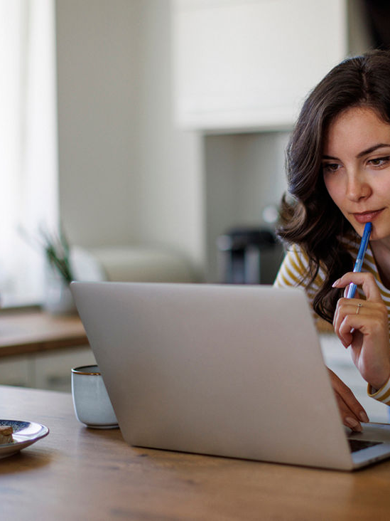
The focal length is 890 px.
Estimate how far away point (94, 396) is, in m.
1.204
